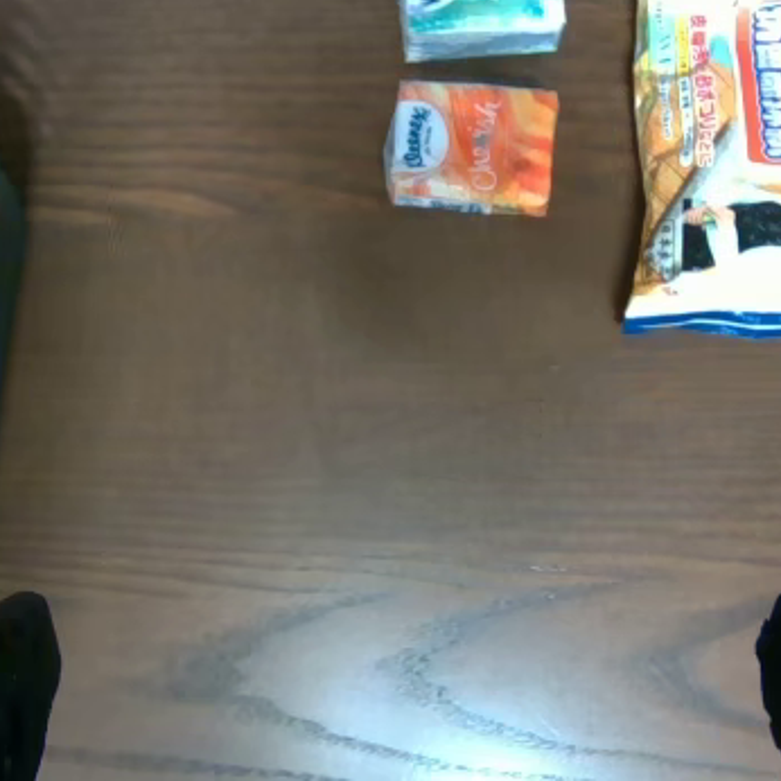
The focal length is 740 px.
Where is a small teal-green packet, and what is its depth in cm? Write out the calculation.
Pixel: (477, 12)
Opposite edges: (403, 16), (563, 7)
Apparent size = √((563 − 403)² + (16 − 7)²) = 160 px
Real size ≈ 7.3 cm
Depth = focal length × real size / apparent size = 740 × 7.3 / 160 = 33.8 cm
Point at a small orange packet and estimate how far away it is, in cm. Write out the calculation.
Pixel: (472, 129)
Opposite edges: (387, 141), (552, 155)
Apparent size = √((552 − 387)² + (155 − 141)²) = 166 px
Real size ≈ 7.3 cm
Depth = focal length × real size / apparent size = 740 × 7.3 / 166 = 32.5 cm
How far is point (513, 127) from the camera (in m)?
0.326
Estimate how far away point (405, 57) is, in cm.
36.2
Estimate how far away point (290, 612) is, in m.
0.334
